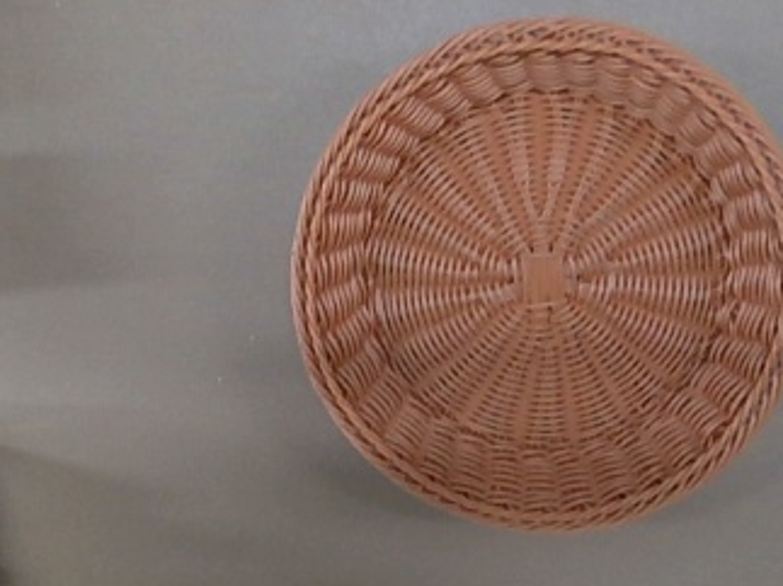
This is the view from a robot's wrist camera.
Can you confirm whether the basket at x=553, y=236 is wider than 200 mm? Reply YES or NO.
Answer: YES
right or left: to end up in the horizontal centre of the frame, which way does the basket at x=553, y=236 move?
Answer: Left
